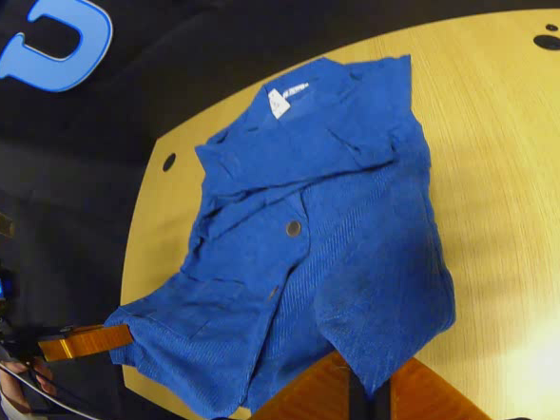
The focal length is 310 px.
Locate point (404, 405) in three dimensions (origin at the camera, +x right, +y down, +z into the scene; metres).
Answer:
(0.038, 0.076, 0.076)

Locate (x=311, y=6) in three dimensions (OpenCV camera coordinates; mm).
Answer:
(24, -400, 411)

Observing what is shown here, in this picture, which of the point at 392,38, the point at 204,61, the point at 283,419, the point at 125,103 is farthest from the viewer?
the point at 125,103

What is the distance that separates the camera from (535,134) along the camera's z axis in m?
0.25

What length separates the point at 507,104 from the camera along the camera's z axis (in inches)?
11.10

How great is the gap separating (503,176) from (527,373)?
238mm

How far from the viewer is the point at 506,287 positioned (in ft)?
0.71

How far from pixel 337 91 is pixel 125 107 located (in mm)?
538

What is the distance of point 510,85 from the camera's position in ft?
0.94

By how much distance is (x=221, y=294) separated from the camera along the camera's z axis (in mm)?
426

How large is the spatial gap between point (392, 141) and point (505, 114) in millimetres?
155

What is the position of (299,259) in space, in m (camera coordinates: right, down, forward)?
(0.022, 0.069, 0.365)

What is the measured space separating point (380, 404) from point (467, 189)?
0.929ft

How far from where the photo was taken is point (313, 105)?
483mm

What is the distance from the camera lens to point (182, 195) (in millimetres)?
641

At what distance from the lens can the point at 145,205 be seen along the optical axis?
2.479ft

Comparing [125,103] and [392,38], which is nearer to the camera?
[392,38]

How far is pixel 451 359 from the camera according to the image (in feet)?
0.73

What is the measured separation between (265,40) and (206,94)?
227 millimetres

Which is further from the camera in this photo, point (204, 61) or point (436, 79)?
point (204, 61)

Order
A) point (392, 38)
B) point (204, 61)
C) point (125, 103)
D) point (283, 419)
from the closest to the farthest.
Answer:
point (283, 419)
point (392, 38)
point (204, 61)
point (125, 103)

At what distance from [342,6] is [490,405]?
0.67m

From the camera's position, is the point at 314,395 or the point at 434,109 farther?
the point at 434,109
